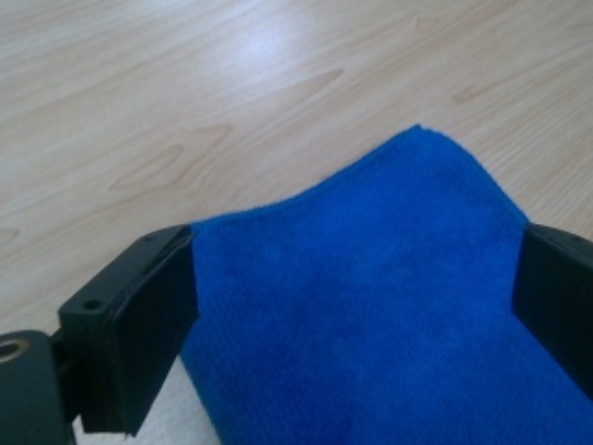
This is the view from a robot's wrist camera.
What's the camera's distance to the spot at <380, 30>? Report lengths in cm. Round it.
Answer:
24
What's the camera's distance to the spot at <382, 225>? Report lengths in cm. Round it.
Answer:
16
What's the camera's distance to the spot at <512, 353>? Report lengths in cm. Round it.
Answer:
14
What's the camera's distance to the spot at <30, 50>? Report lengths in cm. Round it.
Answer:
22
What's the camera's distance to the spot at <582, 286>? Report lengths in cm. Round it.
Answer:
7
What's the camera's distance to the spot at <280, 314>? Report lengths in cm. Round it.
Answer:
13
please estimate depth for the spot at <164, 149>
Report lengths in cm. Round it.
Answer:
19
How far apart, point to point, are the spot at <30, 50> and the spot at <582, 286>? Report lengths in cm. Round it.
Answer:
26
